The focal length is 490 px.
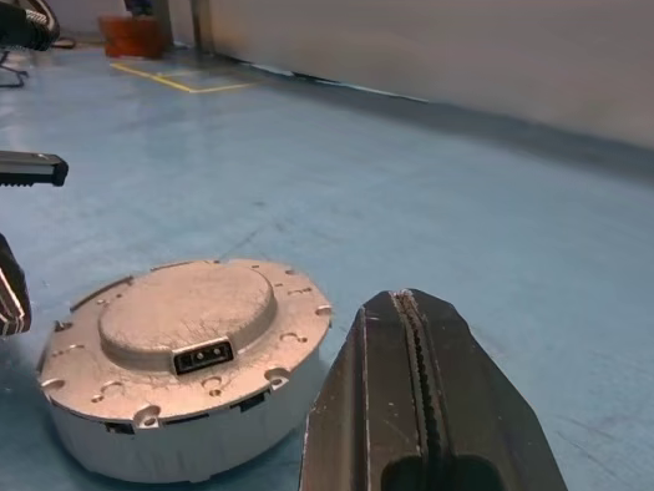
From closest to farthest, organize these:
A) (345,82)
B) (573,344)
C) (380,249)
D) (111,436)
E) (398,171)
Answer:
1. (111,436)
2. (573,344)
3. (380,249)
4. (398,171)
5. (345,82)

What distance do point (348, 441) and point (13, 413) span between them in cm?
17.4

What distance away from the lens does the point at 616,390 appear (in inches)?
7.64

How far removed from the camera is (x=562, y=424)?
0.179m

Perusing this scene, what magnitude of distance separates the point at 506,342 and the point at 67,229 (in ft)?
0.893

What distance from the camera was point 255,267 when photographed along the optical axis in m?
0.198

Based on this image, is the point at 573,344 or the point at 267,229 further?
the point at 267,229

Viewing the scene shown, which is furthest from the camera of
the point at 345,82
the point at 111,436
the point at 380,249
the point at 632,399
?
the point at 345,82

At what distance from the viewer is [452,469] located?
2.33 inches

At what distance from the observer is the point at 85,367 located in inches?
5.99

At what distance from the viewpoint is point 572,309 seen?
0.803ft

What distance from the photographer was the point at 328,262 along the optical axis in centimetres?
28.4

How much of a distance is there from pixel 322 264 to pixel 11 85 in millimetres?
730

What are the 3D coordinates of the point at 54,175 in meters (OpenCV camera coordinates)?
(-0.122, -0.031, 0.223)

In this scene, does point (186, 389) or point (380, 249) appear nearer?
point (186, 389)

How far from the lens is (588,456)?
165 mm

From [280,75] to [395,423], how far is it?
0.899 metres

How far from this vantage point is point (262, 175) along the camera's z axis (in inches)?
16.51

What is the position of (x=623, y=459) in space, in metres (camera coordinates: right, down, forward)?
(0.103, 0.074, 0.165)

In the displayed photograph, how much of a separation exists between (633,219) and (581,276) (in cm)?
10.5

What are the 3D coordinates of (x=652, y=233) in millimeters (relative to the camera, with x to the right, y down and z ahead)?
(219, -8, 322)

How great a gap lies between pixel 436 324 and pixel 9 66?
1.070 metres

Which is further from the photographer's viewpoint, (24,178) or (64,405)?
(24,178)
